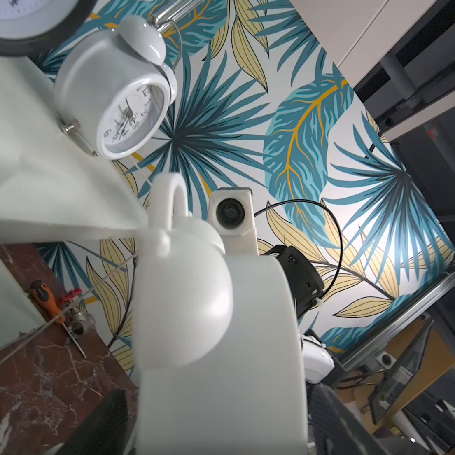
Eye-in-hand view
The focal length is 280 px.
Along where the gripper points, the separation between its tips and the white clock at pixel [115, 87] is 15.9 centimeters.
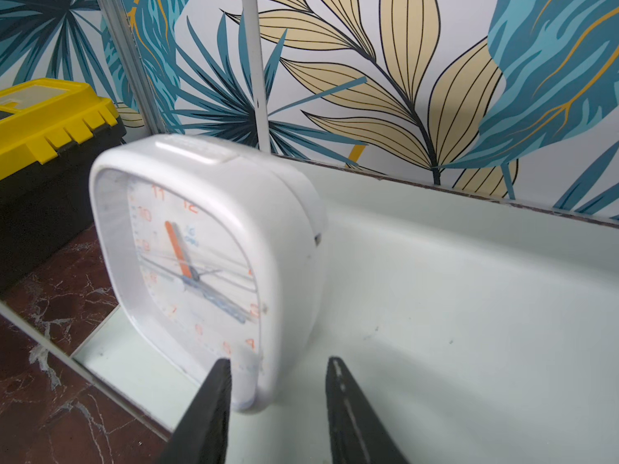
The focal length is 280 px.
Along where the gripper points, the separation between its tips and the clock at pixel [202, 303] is 2.1 centimeters.
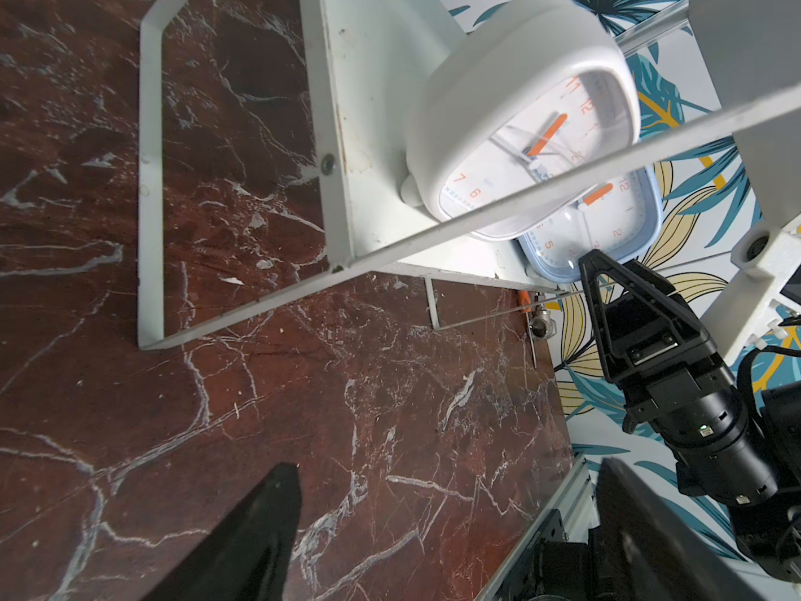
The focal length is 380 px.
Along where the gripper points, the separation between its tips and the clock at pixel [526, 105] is 7.2 centimeters.
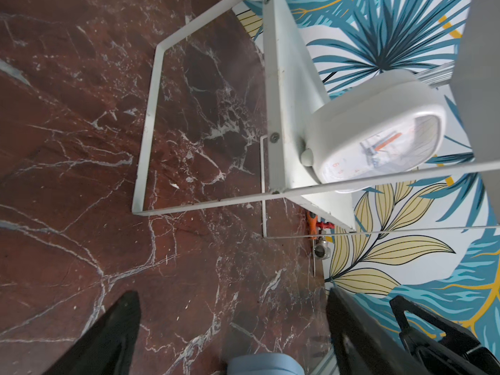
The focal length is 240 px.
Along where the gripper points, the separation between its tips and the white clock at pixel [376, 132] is 8.2 centimeters.
